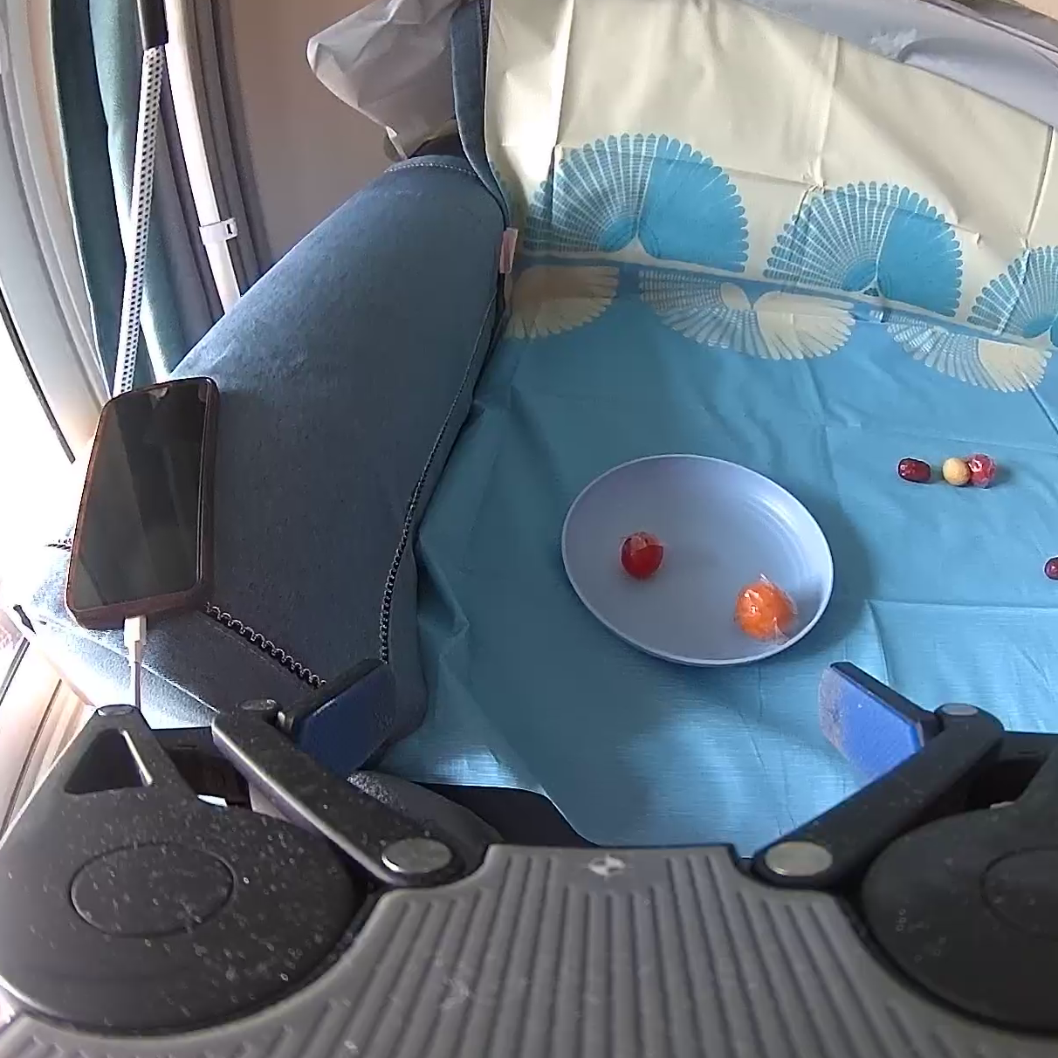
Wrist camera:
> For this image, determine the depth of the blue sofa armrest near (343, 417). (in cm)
approx. 37.9 centimetres
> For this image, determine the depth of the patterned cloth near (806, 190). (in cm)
approx. 68.6 centimetres
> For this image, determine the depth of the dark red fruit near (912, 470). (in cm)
approx. 56.3 centimetres
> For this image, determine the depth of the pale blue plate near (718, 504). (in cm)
approx. 51.8 centimetres
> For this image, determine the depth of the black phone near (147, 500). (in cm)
approx. 26.2 centimetres
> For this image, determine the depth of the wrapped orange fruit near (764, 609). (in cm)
approx. 41.8 centimetres
